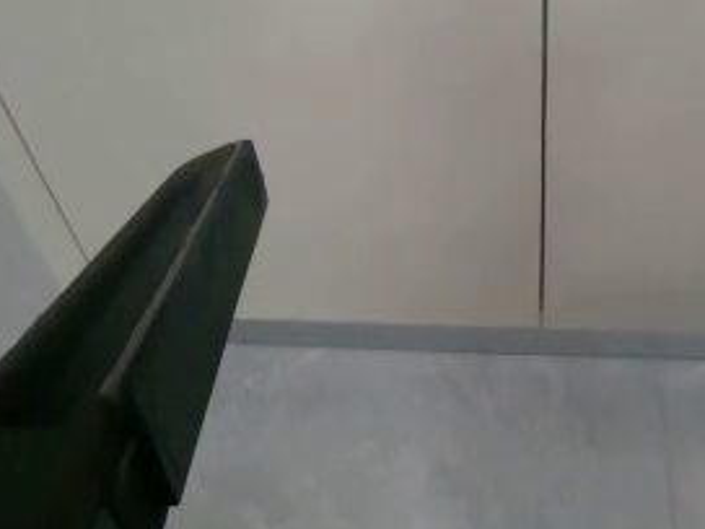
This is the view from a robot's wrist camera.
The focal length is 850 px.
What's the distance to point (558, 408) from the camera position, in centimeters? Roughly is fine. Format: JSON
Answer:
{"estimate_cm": 84}
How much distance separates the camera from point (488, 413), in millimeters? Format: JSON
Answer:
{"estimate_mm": 853}
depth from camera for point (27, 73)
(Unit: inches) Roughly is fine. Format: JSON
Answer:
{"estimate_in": 26}
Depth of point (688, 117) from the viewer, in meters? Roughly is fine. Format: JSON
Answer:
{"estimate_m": 0.57}
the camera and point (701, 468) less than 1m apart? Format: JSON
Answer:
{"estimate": true}
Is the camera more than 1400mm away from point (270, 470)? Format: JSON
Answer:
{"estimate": false}
